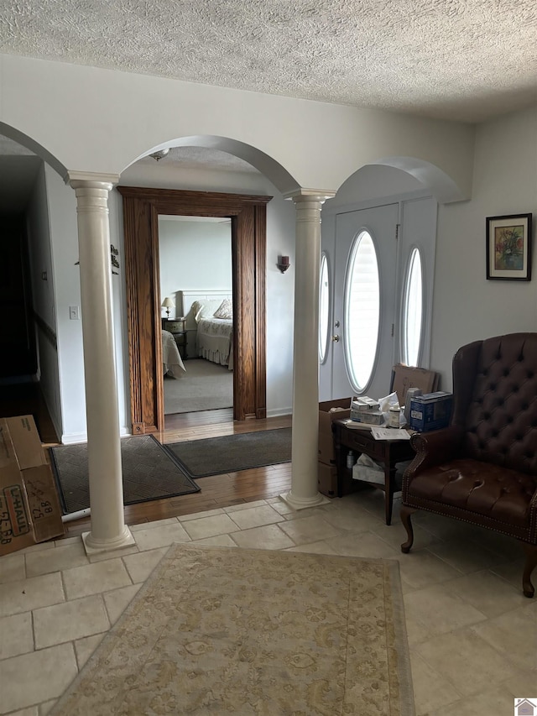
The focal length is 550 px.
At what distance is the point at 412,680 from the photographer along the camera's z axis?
209 cm

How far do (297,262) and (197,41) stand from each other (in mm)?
1456

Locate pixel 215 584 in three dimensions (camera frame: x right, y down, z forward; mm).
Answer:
(-263, 1119, 2727)

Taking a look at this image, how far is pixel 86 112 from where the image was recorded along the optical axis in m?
2.74

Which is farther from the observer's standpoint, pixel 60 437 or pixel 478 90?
pixel 60 437

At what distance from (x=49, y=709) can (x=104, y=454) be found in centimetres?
130

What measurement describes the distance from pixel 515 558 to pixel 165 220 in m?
7.97

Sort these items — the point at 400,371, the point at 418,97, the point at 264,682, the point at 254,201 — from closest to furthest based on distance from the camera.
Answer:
the point at 264,682, the point at 418,97, the point at 400,371, the point at 254,201

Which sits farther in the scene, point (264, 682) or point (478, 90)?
point (478, 90)

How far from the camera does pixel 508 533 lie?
2.65m

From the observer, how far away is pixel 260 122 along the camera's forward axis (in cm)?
315

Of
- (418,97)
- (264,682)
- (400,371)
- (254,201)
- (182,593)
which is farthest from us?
(254,201)

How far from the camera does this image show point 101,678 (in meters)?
2.10

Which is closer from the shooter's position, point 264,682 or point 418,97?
point 264,682

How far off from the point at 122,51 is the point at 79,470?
9.76 feet

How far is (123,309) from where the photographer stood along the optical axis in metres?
5.21

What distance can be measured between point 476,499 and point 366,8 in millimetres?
2238

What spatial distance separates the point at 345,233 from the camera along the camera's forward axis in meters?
5.17

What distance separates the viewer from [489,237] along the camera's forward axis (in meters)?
3.64

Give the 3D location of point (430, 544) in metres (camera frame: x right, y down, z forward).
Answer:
(0.92, 1.06, 3.13)

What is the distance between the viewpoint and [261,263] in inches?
226

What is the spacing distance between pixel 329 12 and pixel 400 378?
9.30 feet

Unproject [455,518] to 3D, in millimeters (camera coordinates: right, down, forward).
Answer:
(968, 831, 2861)
